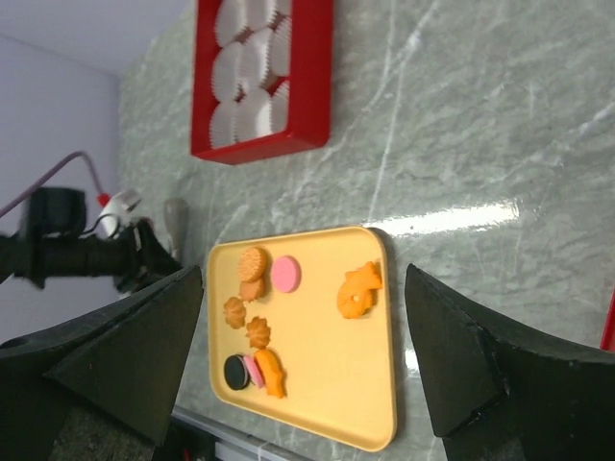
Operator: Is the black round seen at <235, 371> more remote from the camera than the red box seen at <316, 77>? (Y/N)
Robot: Y
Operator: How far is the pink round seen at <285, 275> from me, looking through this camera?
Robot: approximately 45.8 cm
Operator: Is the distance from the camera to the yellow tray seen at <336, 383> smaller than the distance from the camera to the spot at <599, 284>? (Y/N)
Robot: N
